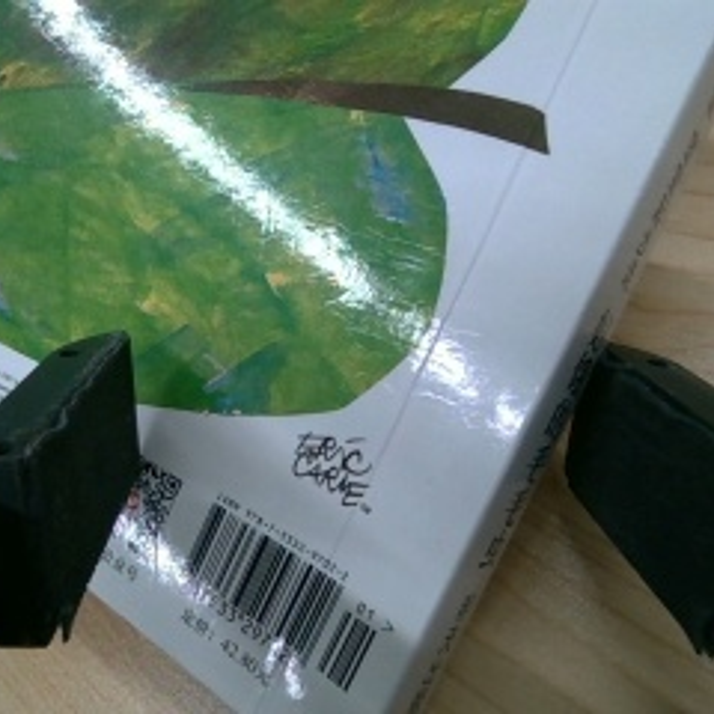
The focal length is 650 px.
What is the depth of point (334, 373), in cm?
8.3
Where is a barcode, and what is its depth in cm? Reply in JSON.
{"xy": [272, 587], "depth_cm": 8.3}
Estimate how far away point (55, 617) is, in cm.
6.4
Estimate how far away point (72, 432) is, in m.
0.067
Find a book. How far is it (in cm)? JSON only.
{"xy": [334, 191], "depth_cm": 8.5}
